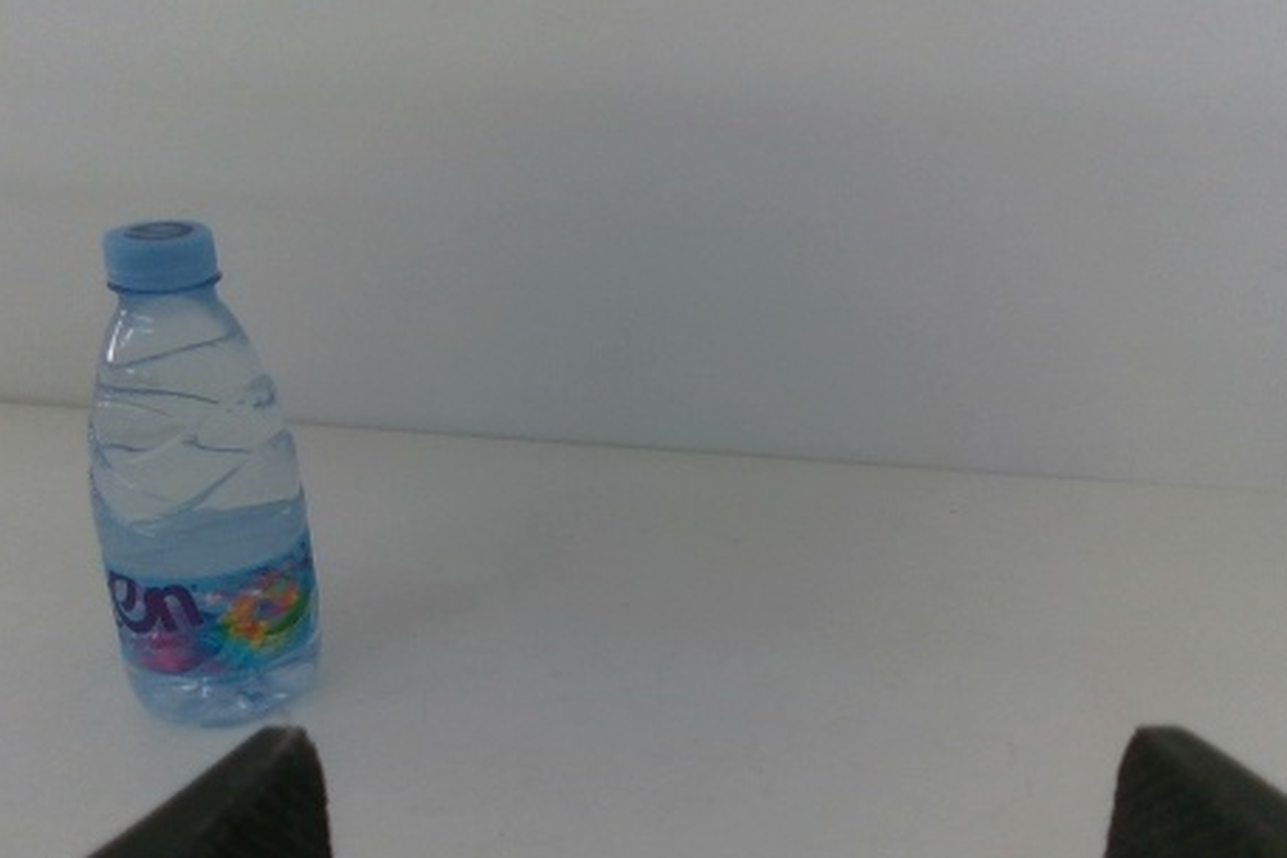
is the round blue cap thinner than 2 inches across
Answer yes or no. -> yes
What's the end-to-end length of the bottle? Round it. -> about 7 inches
